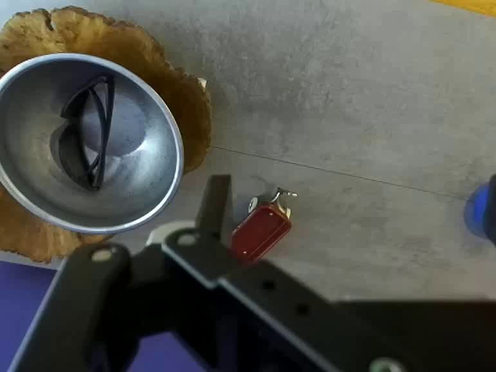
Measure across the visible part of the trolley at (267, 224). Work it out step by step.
Physical size ≈ 5.5 cm
Endpoints: (247, 213), (285, 235)
Size in pixels = √((285 − 247)² + (235 − 213)²) = 44 px
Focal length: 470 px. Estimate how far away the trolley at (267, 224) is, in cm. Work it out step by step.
Depth = focal length × physical size / size in pixels = 470 × 5.5 / 44 = 58.8 cm
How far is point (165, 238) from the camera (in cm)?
11.7
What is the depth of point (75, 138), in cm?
54.3
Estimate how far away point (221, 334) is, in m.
0.10
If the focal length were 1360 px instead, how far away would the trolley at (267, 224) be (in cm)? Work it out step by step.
Depth = focal length × physical size / size in pixels = 1360 × 5.5 / 44 = 170.0 cm
